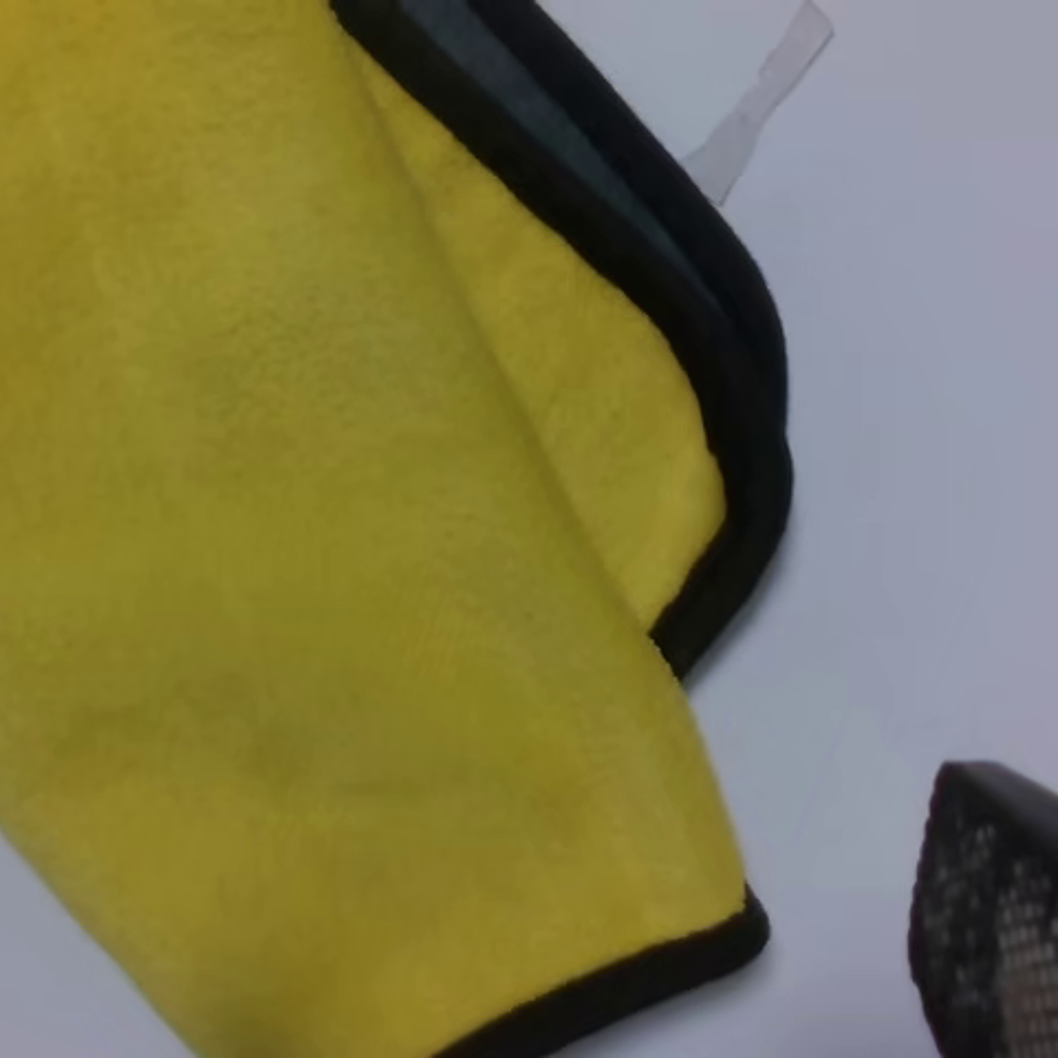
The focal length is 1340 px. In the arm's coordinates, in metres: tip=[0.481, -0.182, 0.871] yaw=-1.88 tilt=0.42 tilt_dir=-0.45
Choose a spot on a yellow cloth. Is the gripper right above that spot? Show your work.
Yellow cloth: at (67, 329)
Going straight down, the gripper lands at: (314, 727)
Offset right in the image ≈ -0.039 m
Offset up in the image ≈ 0.063 m
Image right, in the arm's axes = (cos(yaw), sin(yaw)) = (cos(-1.88), sin(-1.88)) = (-0.304, -0.953)
Image up, in the arm's axes = (-sin(yaw), cos(yaw)) = (0.953, -0.304)
Move = offset right * image right + offset up * image up = -0.039 * (-0.304, -0.953) + 0.063 * (0.953, -0.304) = (0.072, 0.018) m
Goal = tip + move = (0.481, -0.182) + (0.072, 0.018) = (0.553, -0.164) m
Length of the move = sqrt(0.072^2 + 0.018^2) = 0.074 m
Lined up (within 0.02 m)? 0.074 >= 0.02, so no
